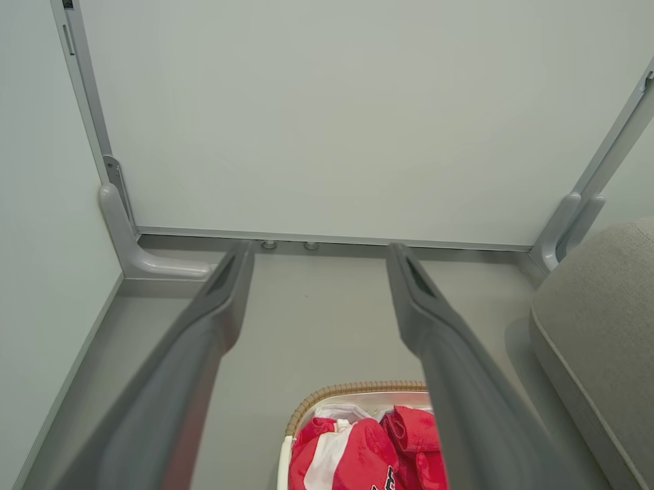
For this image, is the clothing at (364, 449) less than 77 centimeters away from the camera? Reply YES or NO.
YES
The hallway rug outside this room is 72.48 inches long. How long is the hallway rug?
72.48 inches
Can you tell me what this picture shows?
A gripper's two grey fingers reach over a container of red and white fabric on a grey floor, with pale panels around it and a grey upholstered piece at the right.
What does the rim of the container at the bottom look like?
Tan with a braided, woven look
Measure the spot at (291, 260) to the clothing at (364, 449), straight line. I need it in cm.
~47.7 centimeters
